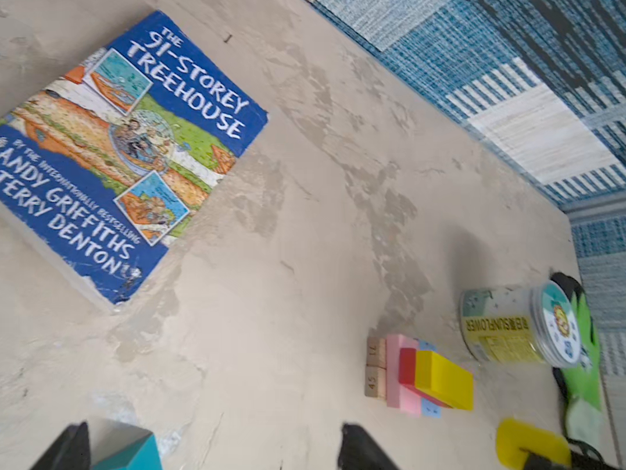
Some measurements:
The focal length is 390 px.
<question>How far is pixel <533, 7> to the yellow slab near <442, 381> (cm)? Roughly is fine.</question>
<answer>44 centimeters.</answer>
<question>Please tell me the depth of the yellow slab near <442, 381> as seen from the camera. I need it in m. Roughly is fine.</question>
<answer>0.38 meters.</answer>
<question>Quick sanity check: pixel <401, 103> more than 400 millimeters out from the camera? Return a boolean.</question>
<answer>True</answer>
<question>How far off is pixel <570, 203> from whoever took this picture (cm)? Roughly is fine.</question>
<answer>92 centimeters.</answer>
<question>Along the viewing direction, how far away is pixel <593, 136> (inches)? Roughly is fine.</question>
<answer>30 inches.</answer>
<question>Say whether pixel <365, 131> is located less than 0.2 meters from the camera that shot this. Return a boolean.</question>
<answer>False</answer>
